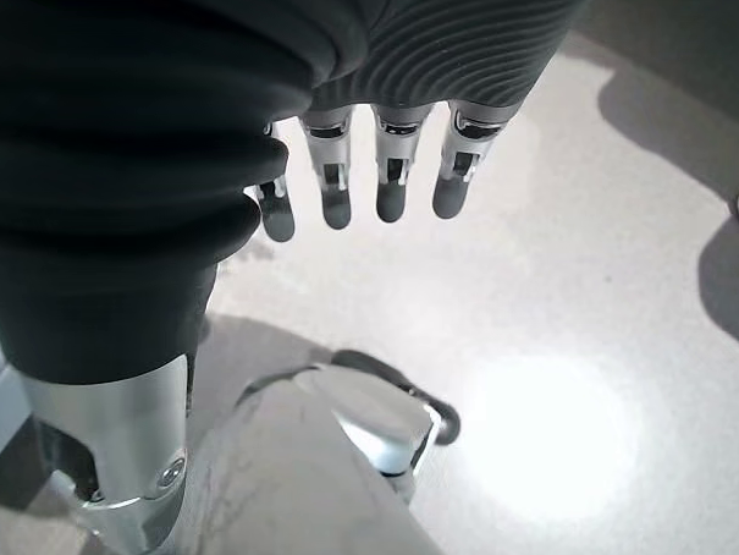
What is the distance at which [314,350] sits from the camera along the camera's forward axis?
585mm

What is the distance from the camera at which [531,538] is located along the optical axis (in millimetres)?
518

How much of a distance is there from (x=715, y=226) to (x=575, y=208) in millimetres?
195

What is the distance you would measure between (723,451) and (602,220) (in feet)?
1.144

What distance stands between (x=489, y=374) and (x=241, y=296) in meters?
0.403

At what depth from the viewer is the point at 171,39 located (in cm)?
4.2

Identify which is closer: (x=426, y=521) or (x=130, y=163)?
(x=130, y=163)

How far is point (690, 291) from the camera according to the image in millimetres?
544

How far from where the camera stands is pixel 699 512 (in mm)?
502

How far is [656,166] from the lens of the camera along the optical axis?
1.895 ft

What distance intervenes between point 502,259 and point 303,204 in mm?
333

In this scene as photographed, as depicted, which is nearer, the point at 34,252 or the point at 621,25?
the point at 34,252

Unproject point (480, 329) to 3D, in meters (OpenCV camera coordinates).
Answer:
(0.165, 0.078, 0.565)

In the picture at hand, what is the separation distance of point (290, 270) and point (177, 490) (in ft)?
1.742

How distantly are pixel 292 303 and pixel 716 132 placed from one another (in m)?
0.707

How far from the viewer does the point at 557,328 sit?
1.818 ft

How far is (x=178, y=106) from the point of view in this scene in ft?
0.156

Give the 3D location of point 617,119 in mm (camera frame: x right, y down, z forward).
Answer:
(390, -249, 596)

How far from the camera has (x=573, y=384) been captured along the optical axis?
21.26 inches

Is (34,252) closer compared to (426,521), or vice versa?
(34,252)

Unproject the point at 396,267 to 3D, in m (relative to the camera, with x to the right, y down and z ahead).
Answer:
(0.042, -0.016, 0.594)
